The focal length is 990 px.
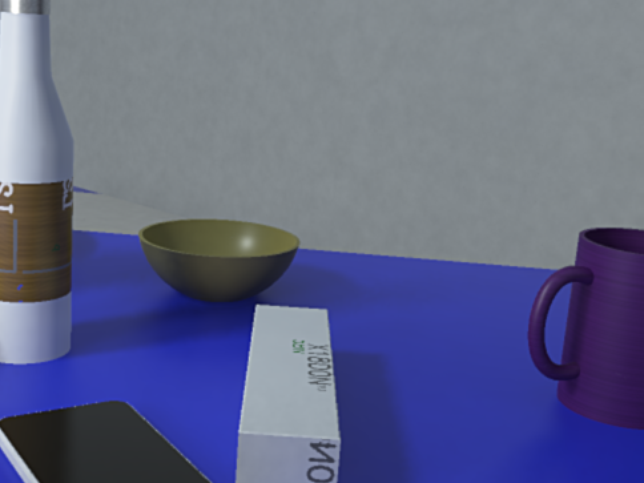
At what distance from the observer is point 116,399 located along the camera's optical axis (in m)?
0.570

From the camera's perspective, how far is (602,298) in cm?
58.6

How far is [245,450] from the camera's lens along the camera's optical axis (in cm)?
45.7

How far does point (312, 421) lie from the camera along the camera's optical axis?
473 mm

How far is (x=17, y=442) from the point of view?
0.488m

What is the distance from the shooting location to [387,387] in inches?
24.54

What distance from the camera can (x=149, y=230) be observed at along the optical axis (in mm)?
801

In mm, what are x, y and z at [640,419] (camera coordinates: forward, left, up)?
(590, -187, -105)

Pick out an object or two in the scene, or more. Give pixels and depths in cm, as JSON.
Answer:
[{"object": "bowl", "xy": [217, 270], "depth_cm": 73.1}, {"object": "box", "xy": [289, 413], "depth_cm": 48.0}]

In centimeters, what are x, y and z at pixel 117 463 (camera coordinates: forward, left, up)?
(47.5, 9.9, -10.8)

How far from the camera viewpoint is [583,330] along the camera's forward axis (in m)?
0.599
